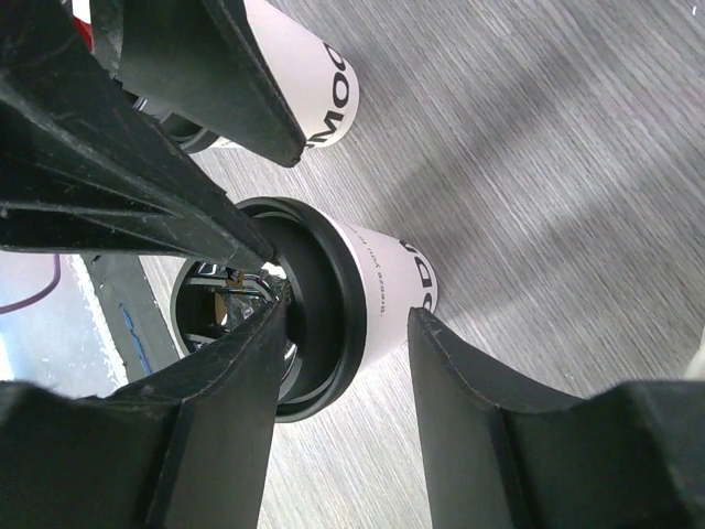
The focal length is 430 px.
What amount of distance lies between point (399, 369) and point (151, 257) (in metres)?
0.286

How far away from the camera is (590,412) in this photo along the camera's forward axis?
42 millimetres

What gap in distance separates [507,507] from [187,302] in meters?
0.141

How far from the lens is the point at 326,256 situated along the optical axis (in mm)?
149

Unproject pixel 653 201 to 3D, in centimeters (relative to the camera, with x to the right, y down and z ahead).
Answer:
(13.2, -2.8, 18.9)

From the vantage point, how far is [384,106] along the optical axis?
0.260 meters

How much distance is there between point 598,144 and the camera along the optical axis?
0.652 ft

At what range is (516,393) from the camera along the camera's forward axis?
73 mm

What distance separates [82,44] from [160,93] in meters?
0.073

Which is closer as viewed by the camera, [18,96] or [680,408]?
[680,408]

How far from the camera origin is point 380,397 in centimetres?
28.5

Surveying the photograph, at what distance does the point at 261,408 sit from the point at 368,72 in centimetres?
22.1

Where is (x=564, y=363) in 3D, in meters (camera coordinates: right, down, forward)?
(0.107, 0.050, 0.217)

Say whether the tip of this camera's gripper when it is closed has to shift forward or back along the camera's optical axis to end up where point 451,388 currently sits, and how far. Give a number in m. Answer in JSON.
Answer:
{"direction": "back", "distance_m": 0.063}

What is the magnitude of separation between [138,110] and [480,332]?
0.661 feet

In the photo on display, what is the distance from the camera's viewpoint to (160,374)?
86 millimetres

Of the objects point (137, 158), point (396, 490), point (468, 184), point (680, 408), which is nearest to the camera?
point (680, 408)

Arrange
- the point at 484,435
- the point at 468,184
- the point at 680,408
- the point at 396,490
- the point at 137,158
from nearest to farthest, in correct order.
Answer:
the point at 680,408, the point at 484,435, the point at 137,158, the point at 468,184, the point at 396,490

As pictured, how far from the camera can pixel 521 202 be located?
0.726 ft

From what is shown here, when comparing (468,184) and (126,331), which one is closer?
(468,184)

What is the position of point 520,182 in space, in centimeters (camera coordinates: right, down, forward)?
(8.5, -4.2, 22.0)

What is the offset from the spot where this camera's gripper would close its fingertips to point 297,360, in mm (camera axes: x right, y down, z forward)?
(-16, 14, -6)

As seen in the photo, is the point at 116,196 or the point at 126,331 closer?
the point at 116,196

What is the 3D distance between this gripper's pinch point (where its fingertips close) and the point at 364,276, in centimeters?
1.6

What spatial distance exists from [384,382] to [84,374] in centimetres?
44.7

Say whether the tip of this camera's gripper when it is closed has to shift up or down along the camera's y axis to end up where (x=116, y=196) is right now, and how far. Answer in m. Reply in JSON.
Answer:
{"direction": "up", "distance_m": 0.035}

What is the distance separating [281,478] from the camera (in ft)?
1.149
